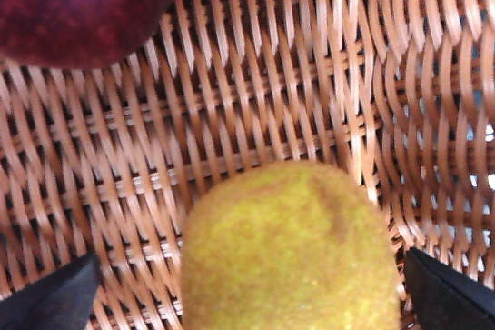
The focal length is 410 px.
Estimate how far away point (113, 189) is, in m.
0.132
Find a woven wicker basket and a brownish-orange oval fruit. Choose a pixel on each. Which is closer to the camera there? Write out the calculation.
Woven wicker basket: pixel (320, 90), depth ≈ 13.5 cm
Brownish-orange oval fruit: pixel (290, 274), depth ≈ 9.2 cm
Depths: 9.2 < 13.5
Closer: brownish-orange oval fruit
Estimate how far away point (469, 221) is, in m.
0.118
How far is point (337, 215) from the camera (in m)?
0.096
